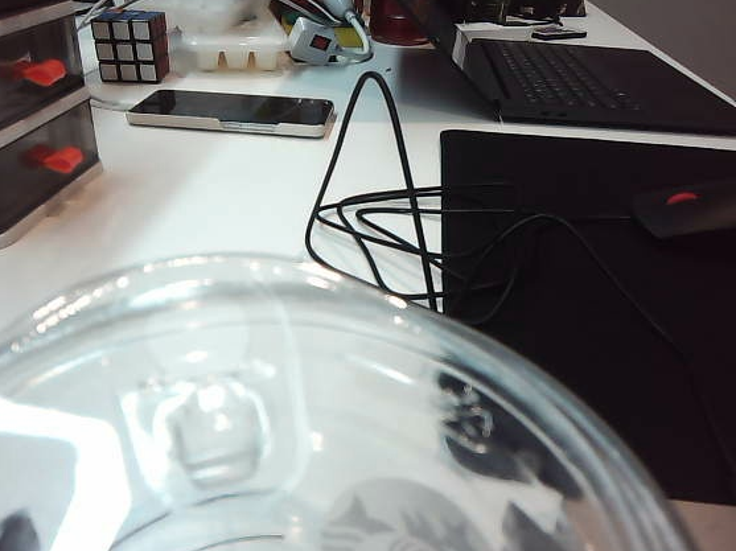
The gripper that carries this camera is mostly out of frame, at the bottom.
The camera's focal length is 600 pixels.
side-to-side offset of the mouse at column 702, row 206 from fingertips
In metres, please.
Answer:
Roughly 0.21 metres right.
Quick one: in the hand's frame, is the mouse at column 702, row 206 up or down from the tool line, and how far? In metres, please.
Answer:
You'd move 0.04 metres down.
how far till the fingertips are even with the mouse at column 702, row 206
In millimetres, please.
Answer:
245 millimetres.
